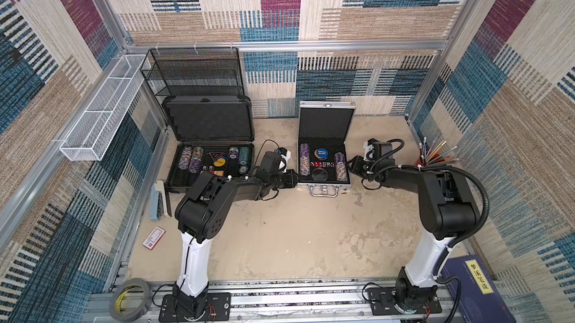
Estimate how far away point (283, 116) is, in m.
1.262
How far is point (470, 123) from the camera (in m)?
0.889
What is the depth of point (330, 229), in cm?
89.8
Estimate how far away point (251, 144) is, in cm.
107.9
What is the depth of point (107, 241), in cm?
84.6
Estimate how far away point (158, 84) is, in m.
1.100
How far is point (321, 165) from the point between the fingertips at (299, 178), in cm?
11.6
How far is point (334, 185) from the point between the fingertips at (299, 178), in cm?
13.5
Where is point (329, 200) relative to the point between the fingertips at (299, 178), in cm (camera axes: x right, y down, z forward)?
11.0, 7.8, -2.6
